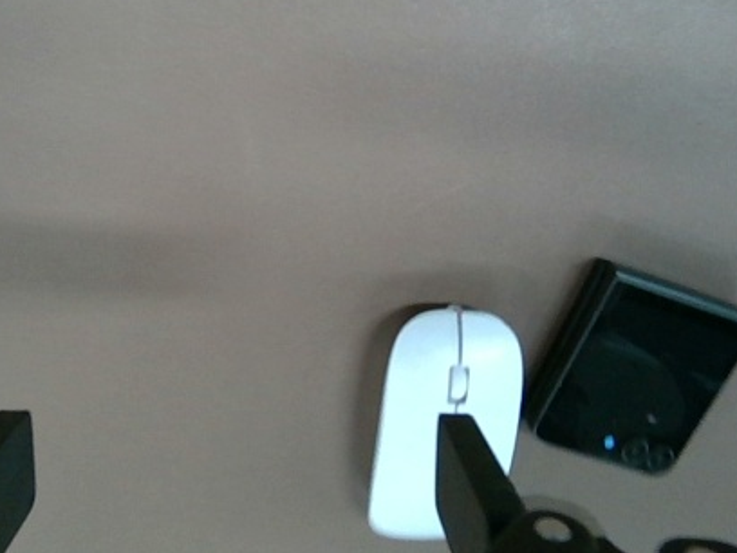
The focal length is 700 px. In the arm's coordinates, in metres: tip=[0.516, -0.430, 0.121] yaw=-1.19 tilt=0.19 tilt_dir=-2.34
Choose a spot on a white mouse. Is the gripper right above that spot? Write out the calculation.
White mouse: at (456, 360)
Where the gripper would land: (228, 269)
Error right in the image ≈ 0.087 m
Error up in the image ≈ -0.035 m
Image right, in the arm's axes = (cos(yaw), sin(yaw)) = (cos(-1.19), sin(-1.19)) = (0.372, -0.928)
Image up, in the arm's axes = (-sin(yaw), cos(yaw)) = (0.928, 0.372)
Move = error right × image right + error up × image up = 0.087 × (0.372, -0.928) + (-0.035) × (0.928, 0.372) = (0.000, -0.094) m
New position = tip + move = (0.516, -0.430) + (0.000, -0.094) = (0.516, -0.524) m
Length of the move = √(0.000² + (-0.094)²) = 0.094 m
Lined up (within 0.02 m)? 0.094 ≥ 0.02, so no
